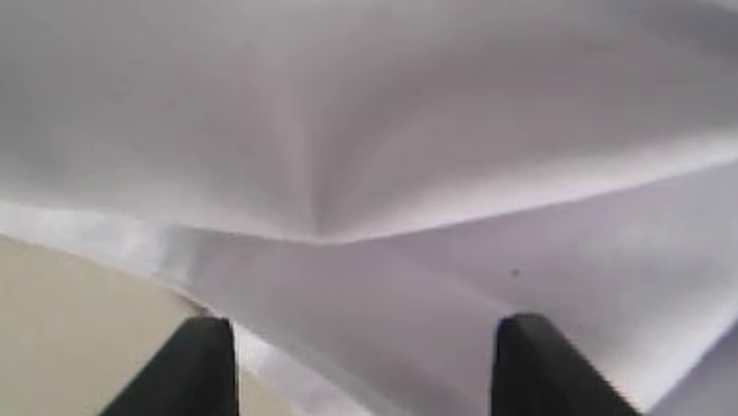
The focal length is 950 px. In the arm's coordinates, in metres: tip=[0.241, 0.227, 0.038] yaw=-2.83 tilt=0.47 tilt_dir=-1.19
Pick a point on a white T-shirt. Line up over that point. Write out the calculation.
White T-shirt: pixel (383, 39)
Spot straight below the gripper: (370, 334)
Gap right in the image ≈ 0.002 m
Gap up in the image ≈ 0.058 m
Image right, in the arm's axes = (cos(yaw), sin(yaw)) = (cos(-2.83), sin(-2.83)) = (-0.952, -0.307)
Image up, in the arm's axes = (-sin(yaw), cos(yaw)) = (0.307, -0.952)
Move = gap right · image right + gap up · image up = 0.002 · (-0.952, -0.307) + 0.058 · (0.307, -0.952) = (0.016, -0.056) m
Target = tip + move = (0.241, 0.227) + (0.016, -0.056) = (0.257, 0.171) m
Distance to move = √(0.016² + (-0.056)²) = 0.058 m
Already lined up (within 0.02 m)? 0.058 ≥ 0.02, so no
